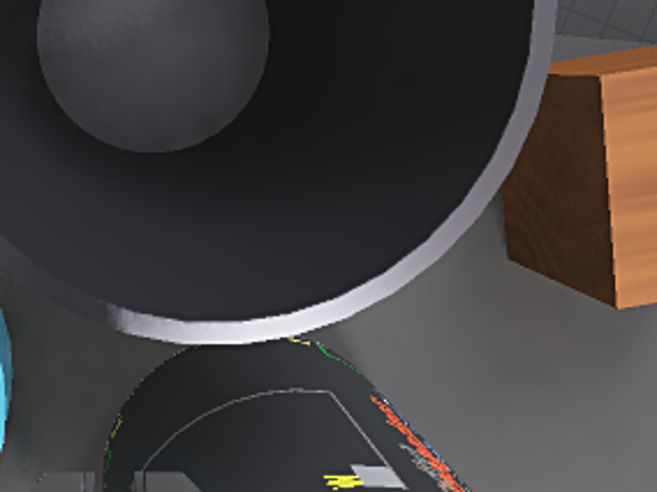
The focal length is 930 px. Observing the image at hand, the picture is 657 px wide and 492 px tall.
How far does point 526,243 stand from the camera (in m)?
0.235

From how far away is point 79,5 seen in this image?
7.93 inches

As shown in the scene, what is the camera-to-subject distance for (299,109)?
7.45 inches

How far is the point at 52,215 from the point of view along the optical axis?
5.38 inches

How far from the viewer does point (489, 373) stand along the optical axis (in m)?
0.251

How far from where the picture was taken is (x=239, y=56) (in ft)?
0.702

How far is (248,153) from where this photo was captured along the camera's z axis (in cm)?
19.3

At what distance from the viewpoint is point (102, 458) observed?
228mm
